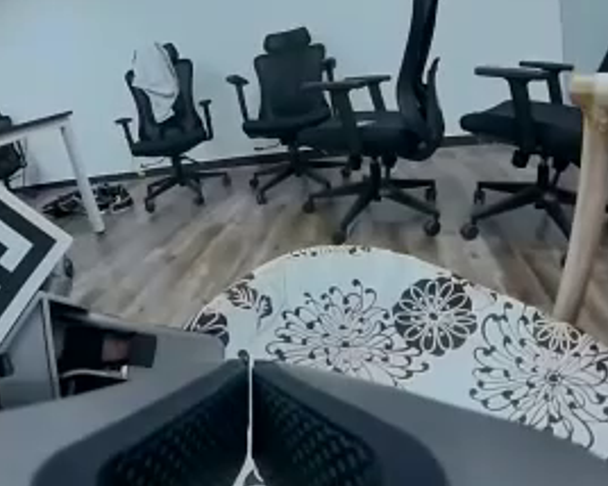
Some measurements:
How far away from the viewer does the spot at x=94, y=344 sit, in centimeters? ~16.5 cm
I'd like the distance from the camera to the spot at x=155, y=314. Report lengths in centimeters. ~115.2 cm
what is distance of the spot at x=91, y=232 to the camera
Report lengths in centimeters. ~190.6 cm
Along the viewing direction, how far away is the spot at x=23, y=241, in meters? ~0.128 m
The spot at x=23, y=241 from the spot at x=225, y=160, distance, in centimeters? ~281.1 cm
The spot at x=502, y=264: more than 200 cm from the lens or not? No
